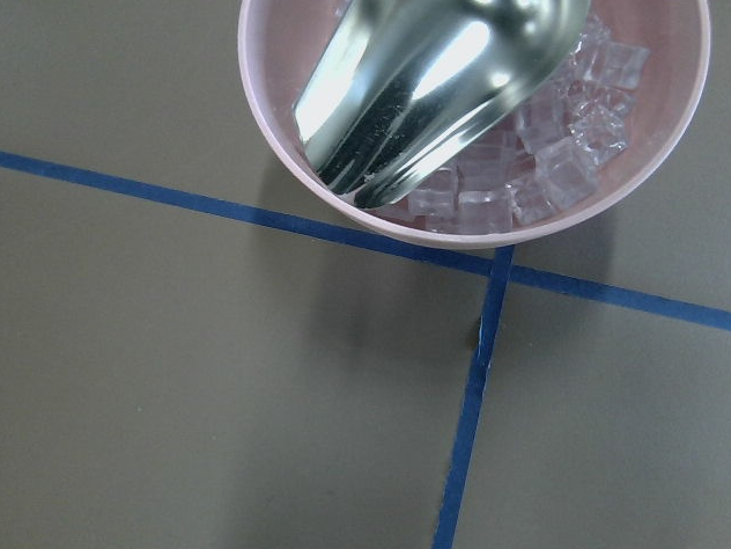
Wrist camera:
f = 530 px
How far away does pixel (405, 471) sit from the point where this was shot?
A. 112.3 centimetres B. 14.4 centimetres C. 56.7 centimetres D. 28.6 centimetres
D. 28.6 centimetres
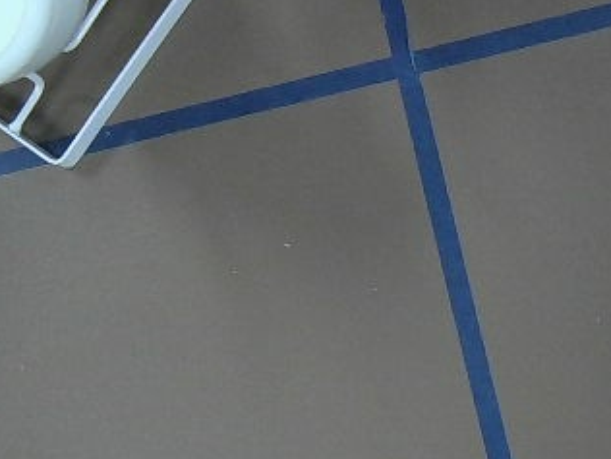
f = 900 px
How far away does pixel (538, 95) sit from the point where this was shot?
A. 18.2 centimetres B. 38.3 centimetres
B. 38.3 centimetres
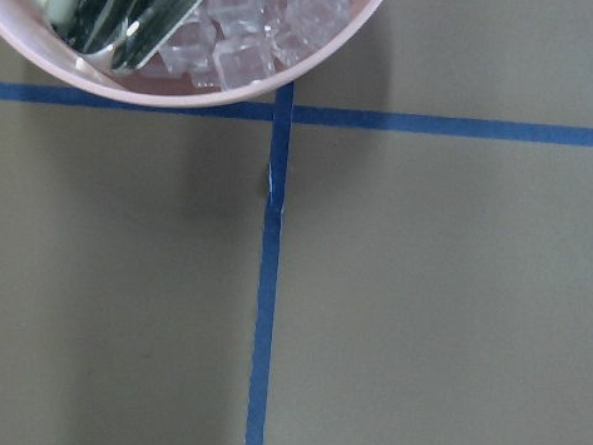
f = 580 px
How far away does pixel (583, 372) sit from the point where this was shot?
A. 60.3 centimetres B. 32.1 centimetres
B. 32.1 centimetres
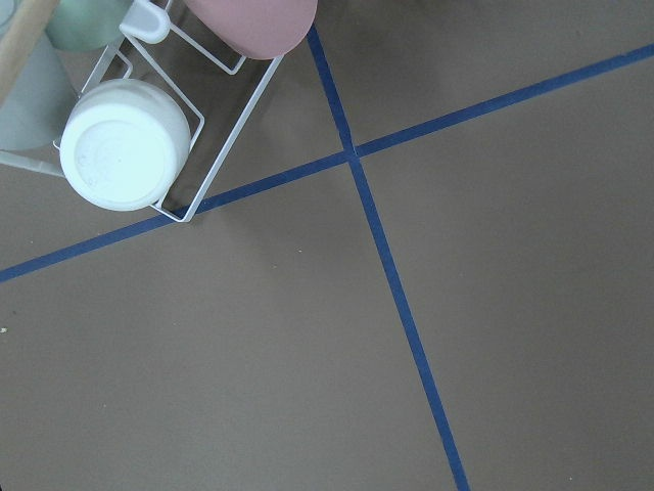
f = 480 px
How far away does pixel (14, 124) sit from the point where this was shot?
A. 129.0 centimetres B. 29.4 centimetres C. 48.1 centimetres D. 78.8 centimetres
B. 29.4 centimetres
